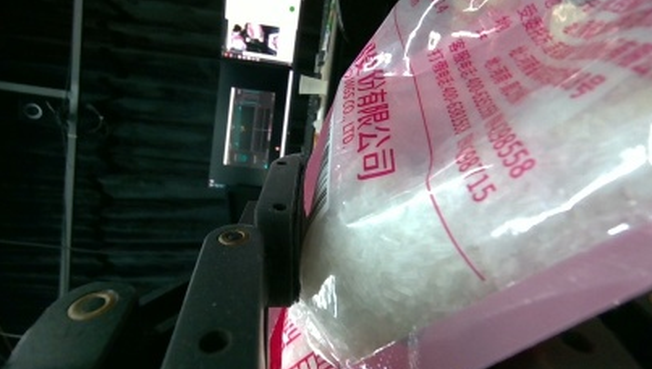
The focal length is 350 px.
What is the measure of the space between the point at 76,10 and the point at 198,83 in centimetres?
68.2

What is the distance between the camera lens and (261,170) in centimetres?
163.5

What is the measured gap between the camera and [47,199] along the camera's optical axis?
74.13 inches

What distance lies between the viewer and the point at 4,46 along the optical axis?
5.756 ft

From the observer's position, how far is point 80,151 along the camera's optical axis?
185.7 cm

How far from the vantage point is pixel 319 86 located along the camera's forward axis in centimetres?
130.8

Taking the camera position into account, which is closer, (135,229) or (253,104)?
(253,104)

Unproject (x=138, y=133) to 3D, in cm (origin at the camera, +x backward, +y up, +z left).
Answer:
(-186.3, 27.3, 100.4)

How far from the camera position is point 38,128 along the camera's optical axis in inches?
71.79

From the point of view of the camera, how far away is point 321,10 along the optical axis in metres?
1.621

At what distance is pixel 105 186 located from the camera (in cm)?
189.1

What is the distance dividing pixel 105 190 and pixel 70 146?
28.7 centimetres

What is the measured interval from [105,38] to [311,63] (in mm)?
1095

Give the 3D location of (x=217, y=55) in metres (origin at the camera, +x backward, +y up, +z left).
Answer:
(-1.719, 0.635, 0.534)

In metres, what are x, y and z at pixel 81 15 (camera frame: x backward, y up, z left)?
(-1.762, 0.861, 1.243)

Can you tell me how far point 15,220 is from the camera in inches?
74.32

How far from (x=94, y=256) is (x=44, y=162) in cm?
56.8

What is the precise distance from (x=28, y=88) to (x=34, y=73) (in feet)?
0.270

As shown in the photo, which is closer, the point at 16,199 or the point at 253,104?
the point at 253,104

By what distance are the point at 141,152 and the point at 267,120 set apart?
2.565ft

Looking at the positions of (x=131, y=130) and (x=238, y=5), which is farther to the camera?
(x=131, y=130)
